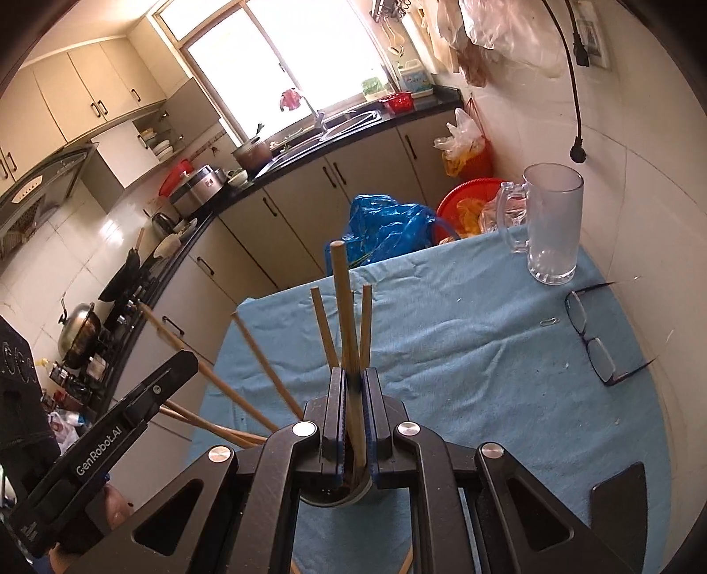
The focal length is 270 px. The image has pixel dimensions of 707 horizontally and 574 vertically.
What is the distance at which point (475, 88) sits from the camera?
661 mm

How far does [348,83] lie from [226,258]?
1328 millimetres

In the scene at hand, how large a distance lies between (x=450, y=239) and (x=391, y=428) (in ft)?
2.176

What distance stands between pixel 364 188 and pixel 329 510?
1.298 meters

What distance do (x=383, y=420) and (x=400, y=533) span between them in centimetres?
23.0

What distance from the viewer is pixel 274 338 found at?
474mm

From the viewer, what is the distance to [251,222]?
1.426 metres

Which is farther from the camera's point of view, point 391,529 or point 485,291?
point 485,291

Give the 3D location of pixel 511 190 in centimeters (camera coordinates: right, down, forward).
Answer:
(19.9, -14.1, 26.8)

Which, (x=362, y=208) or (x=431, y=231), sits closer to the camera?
(x=431, y=231)

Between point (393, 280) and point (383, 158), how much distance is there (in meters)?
0.947

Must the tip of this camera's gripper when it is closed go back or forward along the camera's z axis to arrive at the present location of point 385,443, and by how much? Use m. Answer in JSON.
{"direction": "back", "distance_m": 0.055}

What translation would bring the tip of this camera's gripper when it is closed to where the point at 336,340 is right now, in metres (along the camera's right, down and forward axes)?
(-0.019, 0.017, 0.281)

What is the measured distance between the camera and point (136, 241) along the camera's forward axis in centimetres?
130.4

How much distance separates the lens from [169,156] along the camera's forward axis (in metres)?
1.364

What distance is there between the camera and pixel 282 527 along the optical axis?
43 millimetres

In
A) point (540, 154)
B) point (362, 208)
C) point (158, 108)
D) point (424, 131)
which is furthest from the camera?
point (158, 108)

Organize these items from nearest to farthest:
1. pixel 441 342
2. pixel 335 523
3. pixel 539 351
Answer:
1. pixel 335 523
2. pixel 539 351
3. pixel 441 342

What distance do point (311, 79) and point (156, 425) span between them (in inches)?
79.82

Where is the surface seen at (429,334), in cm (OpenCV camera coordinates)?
(10.6, 3.9, 34.4)

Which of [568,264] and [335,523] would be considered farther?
[568,264]

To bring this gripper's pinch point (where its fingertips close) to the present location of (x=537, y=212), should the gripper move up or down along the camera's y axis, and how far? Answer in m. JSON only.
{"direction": "up", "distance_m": 0.148}

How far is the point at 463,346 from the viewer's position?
311 mm

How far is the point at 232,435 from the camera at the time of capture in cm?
17.6

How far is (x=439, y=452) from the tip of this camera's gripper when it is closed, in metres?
0.068

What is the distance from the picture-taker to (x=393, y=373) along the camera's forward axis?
0.334 metres

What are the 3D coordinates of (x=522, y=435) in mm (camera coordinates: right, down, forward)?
(179, 134, 213)
